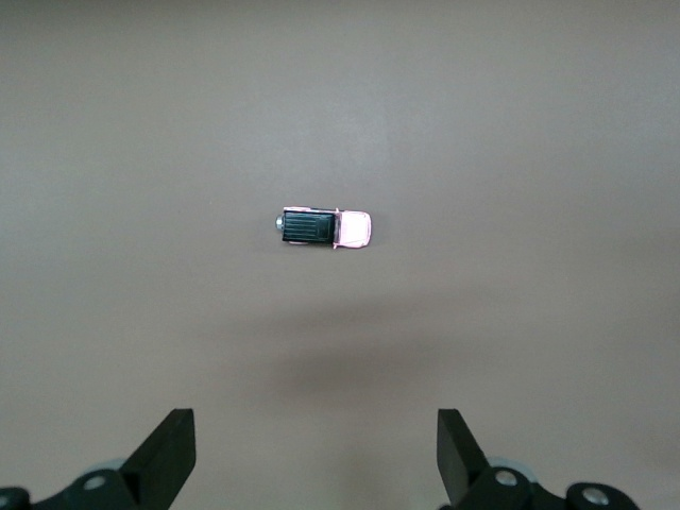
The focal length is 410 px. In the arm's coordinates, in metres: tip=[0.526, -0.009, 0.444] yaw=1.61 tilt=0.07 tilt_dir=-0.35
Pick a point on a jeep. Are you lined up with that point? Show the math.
Jeep: pixel (326, 227)
Going straight down, the gripper lands at: (344, 254)
Offset right in the picture ≈ -0.023 m
Offset up in the picture ≈ 0.043 m
Picture right, in the arm's axes = (cos(yaw), sin(yaw)) = (cos(1.61), sin(1.61)) = (-0.039, 0.999)
Picture up, in the arm's axes = (-sin(yaw), cos(yaw)) = (-0.999, -0.039)
Move = offset right · picture right + offset up · picture up = -0.023 · (-0.039, 0.999) + 0.043 · (-0.999, -0.039) = (-0.042, -0.025) m
Target = tip + move = (0.526, -0.009) + (-0.042, -0.025) = (0.484, -0.034) m
Distance to move = √((-0.042)² + (-0.025)²) = 0.049 m
Lined up (within 0.02 m)? 0.049 ≥ 0.02, so no
